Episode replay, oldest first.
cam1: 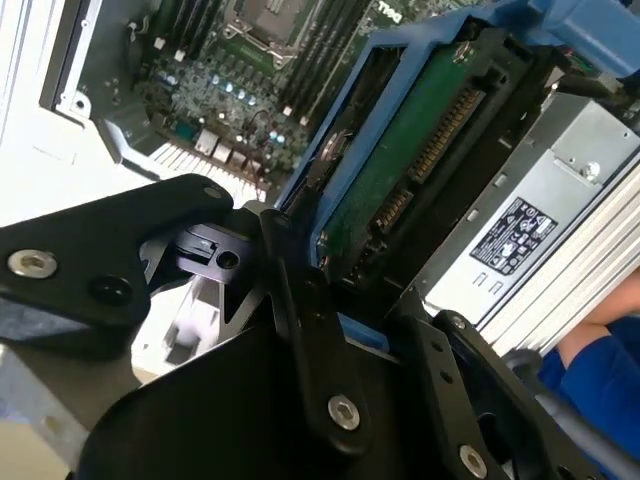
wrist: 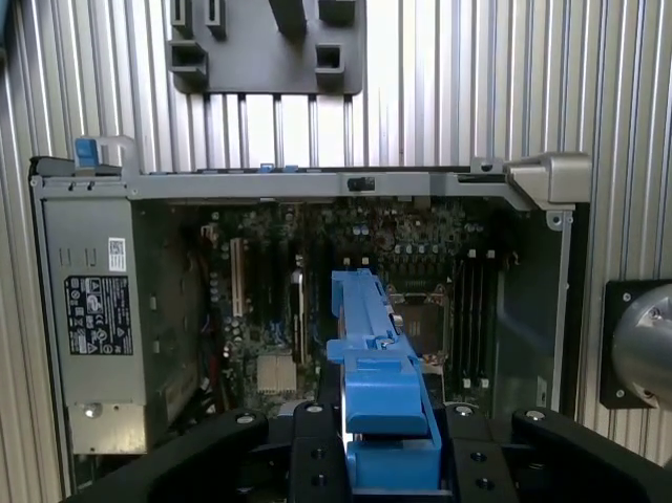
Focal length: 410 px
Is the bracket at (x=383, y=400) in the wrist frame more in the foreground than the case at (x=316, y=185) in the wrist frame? yes
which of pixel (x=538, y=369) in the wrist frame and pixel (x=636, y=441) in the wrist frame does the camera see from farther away pixel (x=636, y=441) in the wrist frame
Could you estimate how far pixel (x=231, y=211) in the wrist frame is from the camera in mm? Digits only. 451
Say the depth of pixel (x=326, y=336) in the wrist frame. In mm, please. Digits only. 465
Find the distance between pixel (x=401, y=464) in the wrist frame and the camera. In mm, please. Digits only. 91
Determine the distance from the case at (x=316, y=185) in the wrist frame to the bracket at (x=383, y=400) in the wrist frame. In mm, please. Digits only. 219
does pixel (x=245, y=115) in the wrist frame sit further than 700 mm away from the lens no
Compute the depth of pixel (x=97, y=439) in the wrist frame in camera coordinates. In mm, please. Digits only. 332
